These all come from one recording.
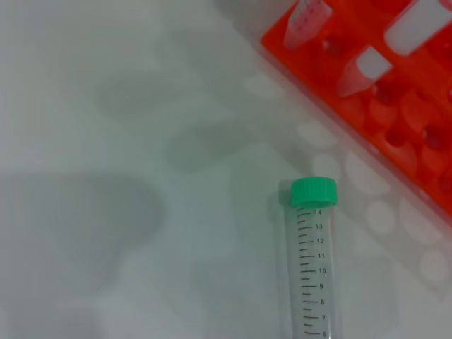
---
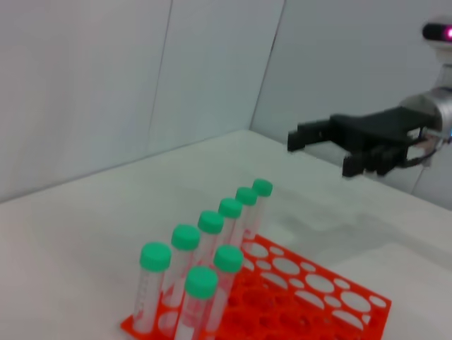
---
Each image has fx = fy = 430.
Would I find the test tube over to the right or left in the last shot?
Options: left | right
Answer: left
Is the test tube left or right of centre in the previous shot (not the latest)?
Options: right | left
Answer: right
